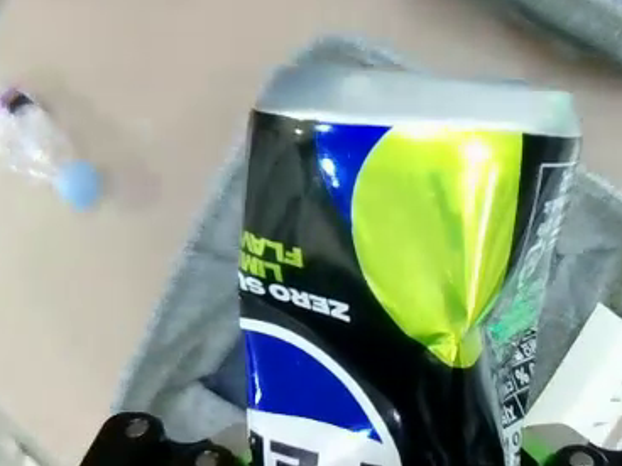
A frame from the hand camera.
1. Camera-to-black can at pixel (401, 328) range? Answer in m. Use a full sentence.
Along the camera's viewing axis, the black can at pixel (401, 328) is 0.082 meters out.
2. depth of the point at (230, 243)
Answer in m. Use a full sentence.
From the lens, the point at (230, 243) is about 0.352 meters away.
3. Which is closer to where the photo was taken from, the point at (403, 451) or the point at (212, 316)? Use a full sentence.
Between the point at (403, 451) and the point at (212, 316), the lens is nearest to the point at (403, 451).
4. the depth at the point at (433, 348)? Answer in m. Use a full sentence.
The point at (433, 348) lies at roughly 0.082 meters from the camera.
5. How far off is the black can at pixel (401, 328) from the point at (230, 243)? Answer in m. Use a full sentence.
Taking depth into account, the point at (230, 243) and the black can at pixel (401, 328) are 0.276 meters apart.
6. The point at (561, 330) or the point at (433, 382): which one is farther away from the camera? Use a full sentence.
Of the two, the point at (561, 330) and the point at (433, 382), the farther is the point at (561, 330).
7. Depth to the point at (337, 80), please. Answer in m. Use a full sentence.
The depth of the point at (337, 80) is 0.085 meters.
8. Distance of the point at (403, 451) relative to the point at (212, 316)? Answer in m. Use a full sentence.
The vector from the point at (212, 316) to the point at (403, 451) has a length of 0.309 meters.
